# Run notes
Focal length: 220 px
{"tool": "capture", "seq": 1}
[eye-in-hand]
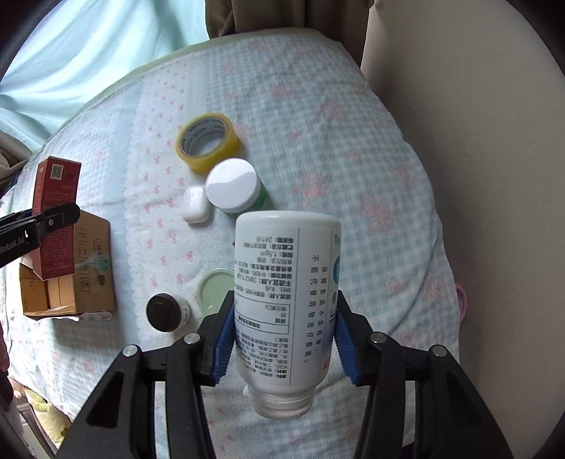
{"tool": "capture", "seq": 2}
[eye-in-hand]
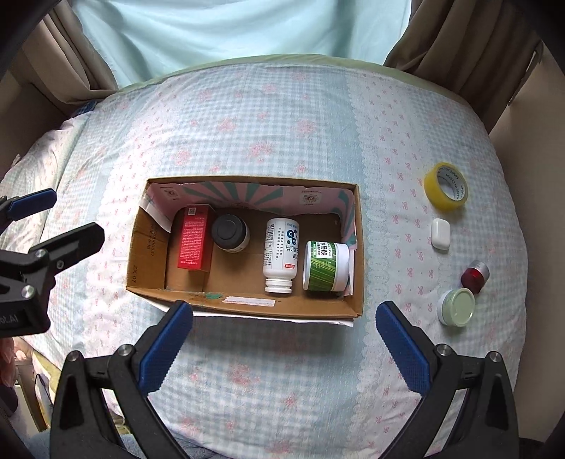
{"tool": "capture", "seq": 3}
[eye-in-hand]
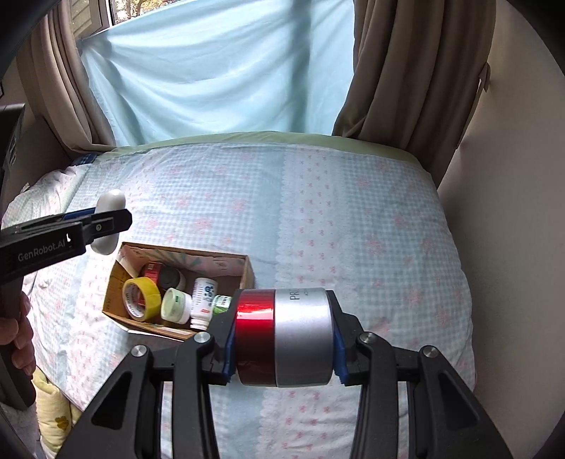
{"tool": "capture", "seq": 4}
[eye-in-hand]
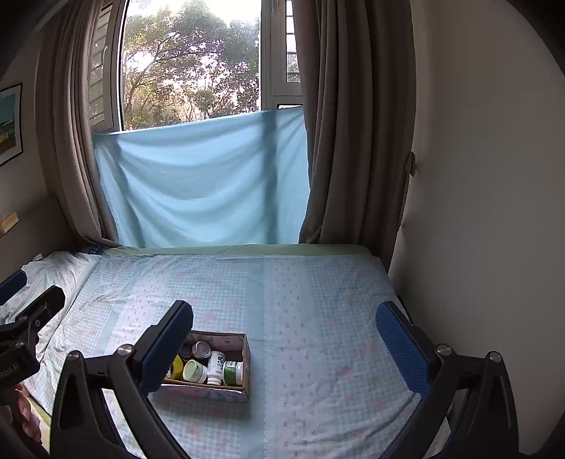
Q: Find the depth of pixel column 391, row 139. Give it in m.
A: About 0.792 m
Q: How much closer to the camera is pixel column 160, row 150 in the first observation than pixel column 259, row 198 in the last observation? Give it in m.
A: 0.828 m
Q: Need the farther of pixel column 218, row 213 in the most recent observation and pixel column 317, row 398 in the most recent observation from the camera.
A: Pixel column 218, row 213 in the most recent observation
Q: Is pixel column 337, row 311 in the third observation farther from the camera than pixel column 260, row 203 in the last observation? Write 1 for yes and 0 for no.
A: 0
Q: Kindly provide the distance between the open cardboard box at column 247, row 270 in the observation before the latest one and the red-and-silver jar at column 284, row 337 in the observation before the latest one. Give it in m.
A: About 0.307 m
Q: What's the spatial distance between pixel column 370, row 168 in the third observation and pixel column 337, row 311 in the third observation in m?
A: About 0.639 m
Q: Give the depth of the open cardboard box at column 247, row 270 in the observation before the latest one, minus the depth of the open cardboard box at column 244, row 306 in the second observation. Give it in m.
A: 0.138 m
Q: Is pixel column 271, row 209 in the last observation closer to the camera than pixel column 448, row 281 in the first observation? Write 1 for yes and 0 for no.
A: 0
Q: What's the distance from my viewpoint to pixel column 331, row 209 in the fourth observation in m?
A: About 0.947 m
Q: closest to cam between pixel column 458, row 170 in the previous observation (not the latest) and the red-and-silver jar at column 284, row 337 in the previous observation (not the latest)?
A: The red-and-silver jar at column 284, row 337 in the previous observation (not the latest)
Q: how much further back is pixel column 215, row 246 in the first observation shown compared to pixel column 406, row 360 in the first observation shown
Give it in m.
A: About 0.233 m
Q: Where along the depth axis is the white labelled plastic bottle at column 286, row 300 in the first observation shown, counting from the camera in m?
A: About 0.081 m
